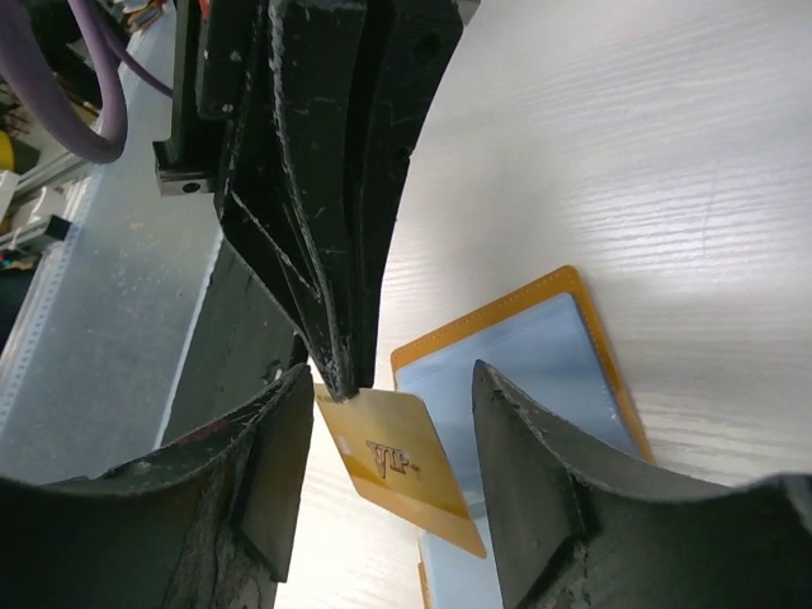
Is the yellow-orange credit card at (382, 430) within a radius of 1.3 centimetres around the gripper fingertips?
no
